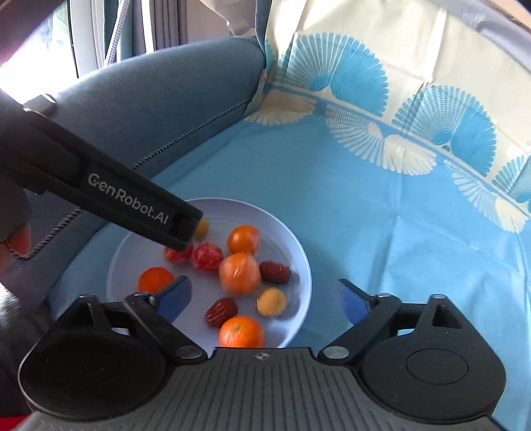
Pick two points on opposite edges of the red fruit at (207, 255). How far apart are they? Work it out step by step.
True size ≈ 3.1 cm
Opposite edges: (200, 270), (214, 242)
Apparent size = √((214 − 200)² + (270 − 242)²) = 31 px
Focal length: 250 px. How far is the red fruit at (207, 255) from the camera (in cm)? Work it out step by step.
Depth = focal length × true size ÷ apparent size = 250 × 3.1 ÷ 31 = 25.0 cm
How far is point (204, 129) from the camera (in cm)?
41.5
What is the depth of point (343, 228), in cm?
31.3
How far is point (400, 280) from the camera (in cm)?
26.1
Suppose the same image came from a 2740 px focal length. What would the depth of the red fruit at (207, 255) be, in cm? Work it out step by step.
Depth = focal length × true size ÷ apparent size = 2740 × 3.1 ÷ 31 = 274.0 cm
